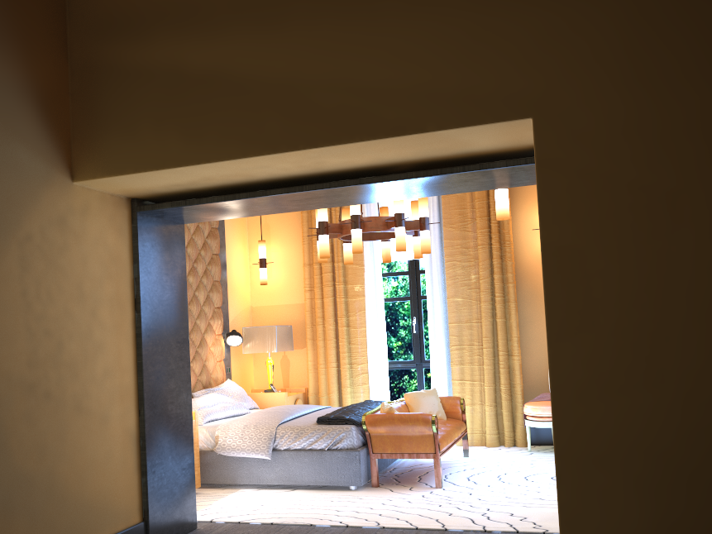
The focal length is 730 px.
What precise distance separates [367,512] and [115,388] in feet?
6.60

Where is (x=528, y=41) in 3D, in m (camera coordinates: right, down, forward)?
(0.78, -1.02, 3.39)

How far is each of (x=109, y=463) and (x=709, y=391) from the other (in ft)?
10.3

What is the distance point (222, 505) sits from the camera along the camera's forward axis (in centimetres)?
556

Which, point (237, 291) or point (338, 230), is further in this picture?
point (237, 291)

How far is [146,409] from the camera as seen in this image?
14.7 feet

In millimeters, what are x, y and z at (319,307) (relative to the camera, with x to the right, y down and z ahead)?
(-421, 465, 8454)

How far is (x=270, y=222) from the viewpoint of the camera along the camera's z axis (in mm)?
8947

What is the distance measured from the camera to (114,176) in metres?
4.00

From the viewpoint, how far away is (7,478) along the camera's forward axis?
3398 mm

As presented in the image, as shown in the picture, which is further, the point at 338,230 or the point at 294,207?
the point at 338,230

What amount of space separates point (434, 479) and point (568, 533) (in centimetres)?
312

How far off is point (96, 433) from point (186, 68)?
6.80ft

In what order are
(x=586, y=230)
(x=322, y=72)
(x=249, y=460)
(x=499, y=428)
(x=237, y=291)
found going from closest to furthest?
(x=586, y=230), (x=322, y=72), (x=249, y=460), (x=499, y=428), (x=237, y=291)

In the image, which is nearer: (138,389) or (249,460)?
(138,389)

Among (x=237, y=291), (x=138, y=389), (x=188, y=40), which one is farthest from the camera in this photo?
(x=237, y=291)

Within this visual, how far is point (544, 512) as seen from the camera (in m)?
4.90

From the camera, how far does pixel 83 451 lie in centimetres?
394

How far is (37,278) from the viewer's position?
3726 mm

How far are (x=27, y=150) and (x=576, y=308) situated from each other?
281 cm

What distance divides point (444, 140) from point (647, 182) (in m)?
0.97

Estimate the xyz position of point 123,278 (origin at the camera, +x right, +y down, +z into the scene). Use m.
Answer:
(-1.42, 0.07, 4.45)

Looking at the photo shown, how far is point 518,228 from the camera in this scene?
8072 millimetres
